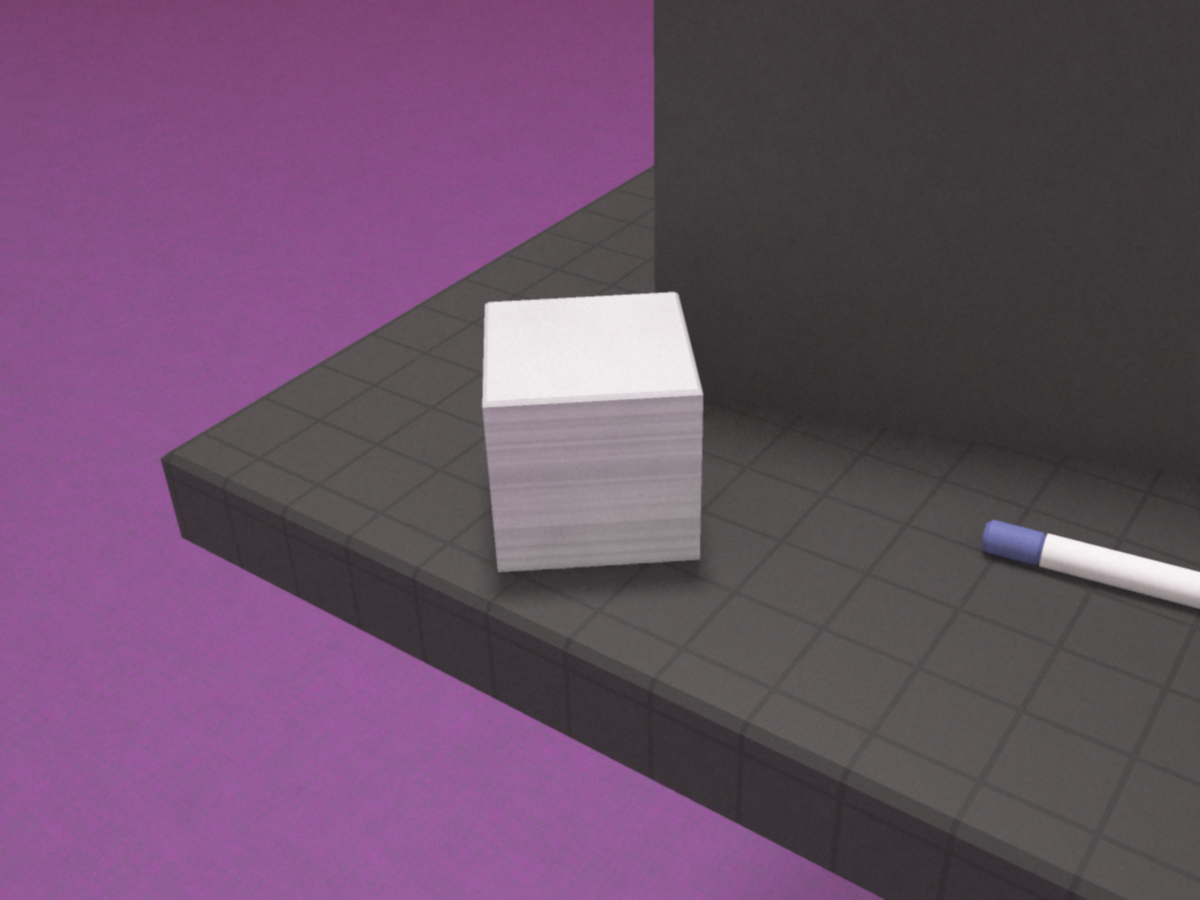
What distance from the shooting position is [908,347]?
0.316 metres

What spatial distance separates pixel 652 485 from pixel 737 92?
0.095 meters

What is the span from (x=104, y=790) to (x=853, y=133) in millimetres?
1100

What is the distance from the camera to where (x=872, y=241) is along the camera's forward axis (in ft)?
0.997

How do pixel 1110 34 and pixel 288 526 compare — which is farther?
pixel 288 526

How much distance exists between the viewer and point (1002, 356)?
0.309m

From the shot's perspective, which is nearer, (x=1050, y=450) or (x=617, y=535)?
(x=617, y=535)

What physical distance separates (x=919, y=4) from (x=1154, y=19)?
0.047 metres

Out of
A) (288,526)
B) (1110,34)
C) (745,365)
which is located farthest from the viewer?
(745,365)

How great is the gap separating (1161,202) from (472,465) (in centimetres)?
17.1

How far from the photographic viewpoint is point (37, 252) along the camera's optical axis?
7.103 ft

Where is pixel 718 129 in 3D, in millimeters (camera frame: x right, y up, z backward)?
(28, 76, -301)

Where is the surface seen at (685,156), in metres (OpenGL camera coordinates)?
(0.021, 0.071, -0.307)

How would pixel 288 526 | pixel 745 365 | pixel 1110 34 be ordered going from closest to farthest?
pixel 1110 34
pixel 288 526
pixel 745 365

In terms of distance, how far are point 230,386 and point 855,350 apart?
1.571m

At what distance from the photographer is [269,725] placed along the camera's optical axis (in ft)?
4.079

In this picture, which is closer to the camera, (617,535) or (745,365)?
(617,535)

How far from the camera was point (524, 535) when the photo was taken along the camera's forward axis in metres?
0.280

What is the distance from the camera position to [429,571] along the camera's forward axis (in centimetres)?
28.7

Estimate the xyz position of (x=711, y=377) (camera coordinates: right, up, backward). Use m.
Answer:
(0.030, 0.019, -0.339)

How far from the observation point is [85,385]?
1.793m

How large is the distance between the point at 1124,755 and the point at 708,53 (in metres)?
0.174

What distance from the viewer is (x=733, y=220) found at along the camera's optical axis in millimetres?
312
